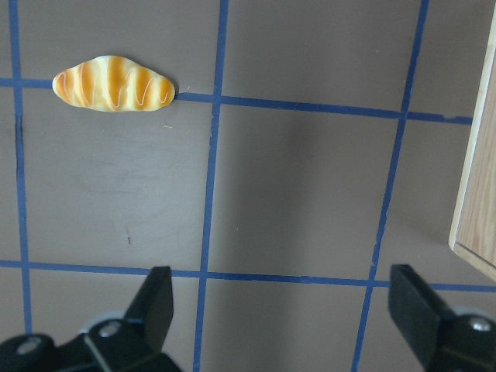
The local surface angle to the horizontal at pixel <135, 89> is 9°.
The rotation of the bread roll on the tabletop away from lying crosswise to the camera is 0°.
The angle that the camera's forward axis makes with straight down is 14°.
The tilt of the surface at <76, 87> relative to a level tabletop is 14°.
